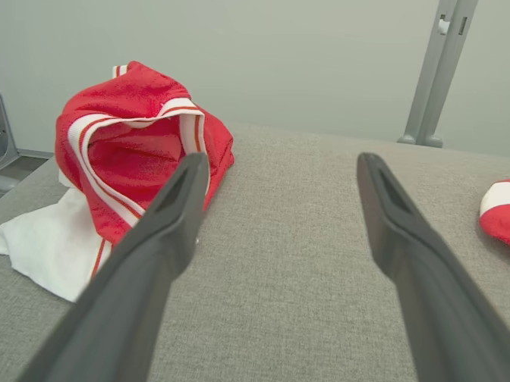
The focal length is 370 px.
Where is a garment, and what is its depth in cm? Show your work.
Pixel: (131, 123)
Edge pixels: (56, 293), (178, 83)
Size in the image = √((178 − 56)² + (293 − 83)²) = 243 px
True size ≈ 18.1 cm
Depth = focal length × true size ÷ size in the image = 370 × 18.1 ÷ 243 = 27.6 cm
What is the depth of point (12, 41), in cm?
83.0
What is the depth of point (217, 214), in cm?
33.8
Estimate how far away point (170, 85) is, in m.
0.309
